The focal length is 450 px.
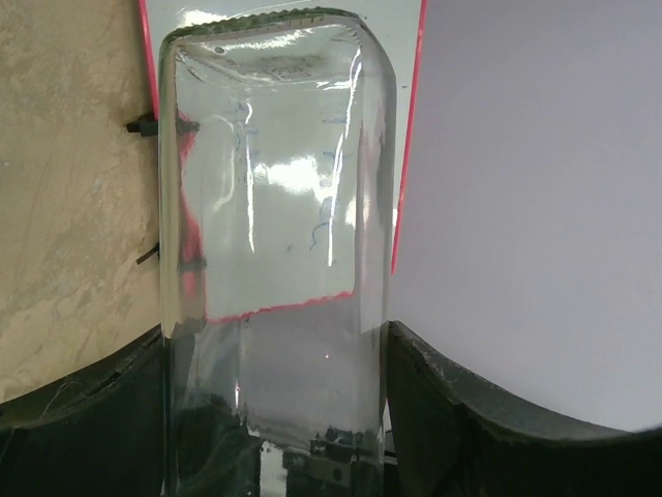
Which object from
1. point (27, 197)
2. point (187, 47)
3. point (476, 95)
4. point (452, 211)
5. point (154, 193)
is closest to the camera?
point (187, 47)

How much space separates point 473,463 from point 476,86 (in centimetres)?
57.3

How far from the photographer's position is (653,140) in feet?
1.80

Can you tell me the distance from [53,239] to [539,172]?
22.12 inches

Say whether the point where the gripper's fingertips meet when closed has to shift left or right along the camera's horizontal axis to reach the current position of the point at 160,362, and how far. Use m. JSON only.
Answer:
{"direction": "left", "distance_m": 0.028}

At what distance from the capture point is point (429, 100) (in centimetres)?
58.4

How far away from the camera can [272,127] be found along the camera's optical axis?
0.14 metres

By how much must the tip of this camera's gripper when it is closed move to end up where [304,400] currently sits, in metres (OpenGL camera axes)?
(0.007, -0.022, 0.007)

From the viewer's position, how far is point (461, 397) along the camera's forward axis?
0.08 m

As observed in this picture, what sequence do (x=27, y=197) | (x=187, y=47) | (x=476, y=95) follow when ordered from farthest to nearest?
(x=476, y=95)
(x=27, y=197)
(x=187, y=47)

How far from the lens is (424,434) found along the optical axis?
0.299 ft

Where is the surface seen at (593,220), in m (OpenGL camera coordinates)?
(0.345, 0.037, -0.602)

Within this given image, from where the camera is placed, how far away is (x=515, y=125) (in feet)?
1.87

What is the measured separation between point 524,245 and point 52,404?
0.64 metres

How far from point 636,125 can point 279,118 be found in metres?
0.57

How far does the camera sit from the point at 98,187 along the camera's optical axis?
419mm

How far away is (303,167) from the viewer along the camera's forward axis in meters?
0.14

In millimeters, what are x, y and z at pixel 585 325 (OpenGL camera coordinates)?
(371, -112, -663)

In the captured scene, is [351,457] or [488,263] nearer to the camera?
[351,457]

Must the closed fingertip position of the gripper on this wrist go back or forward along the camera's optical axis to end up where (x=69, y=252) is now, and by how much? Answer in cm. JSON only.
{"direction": "forward", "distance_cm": 25.2}

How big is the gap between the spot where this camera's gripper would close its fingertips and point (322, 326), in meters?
0.01

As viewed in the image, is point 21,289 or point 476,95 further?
point 476,95

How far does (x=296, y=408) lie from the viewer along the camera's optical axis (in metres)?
0.14

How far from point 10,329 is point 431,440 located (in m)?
0.40

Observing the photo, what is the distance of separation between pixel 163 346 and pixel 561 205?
602mm

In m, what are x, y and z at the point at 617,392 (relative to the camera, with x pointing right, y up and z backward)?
(0.438, -0.222, -0.697)

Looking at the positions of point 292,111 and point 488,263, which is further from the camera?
point 488,263
